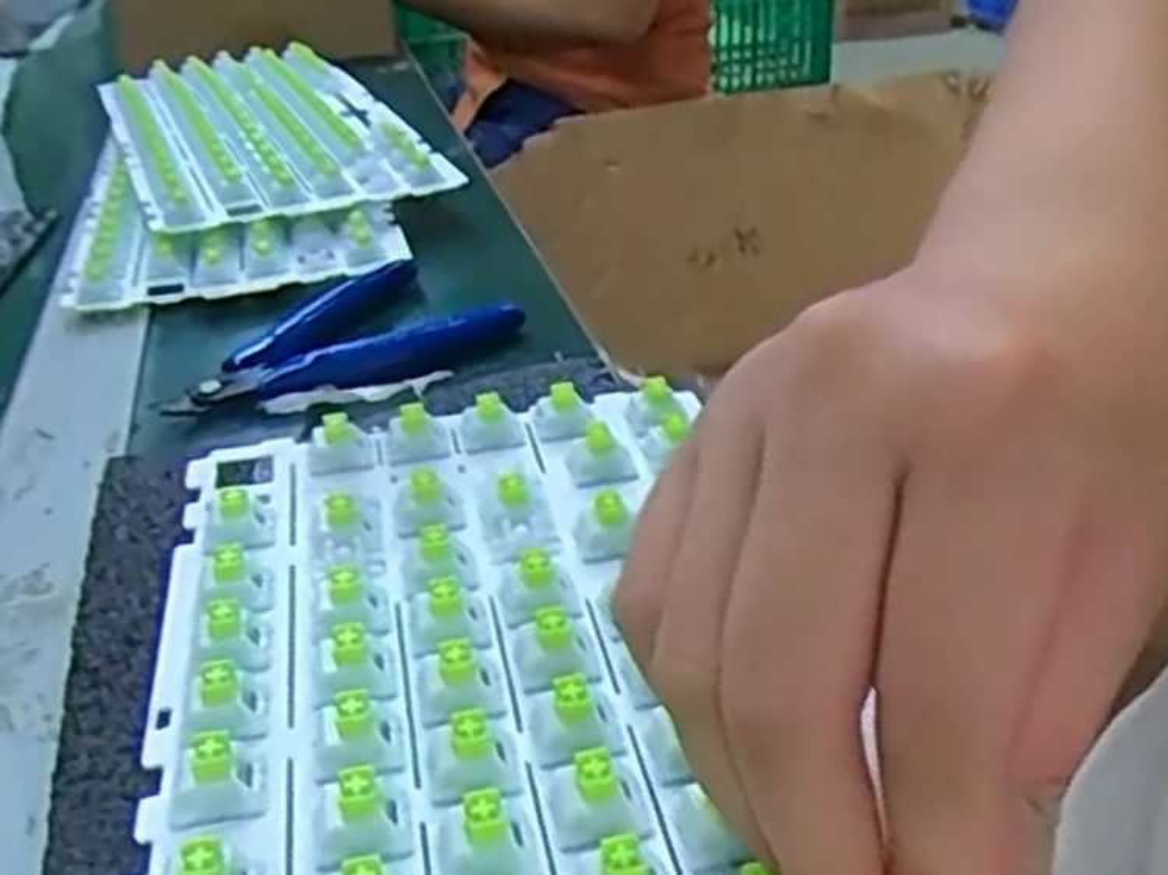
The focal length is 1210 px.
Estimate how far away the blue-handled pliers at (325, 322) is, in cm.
40.1
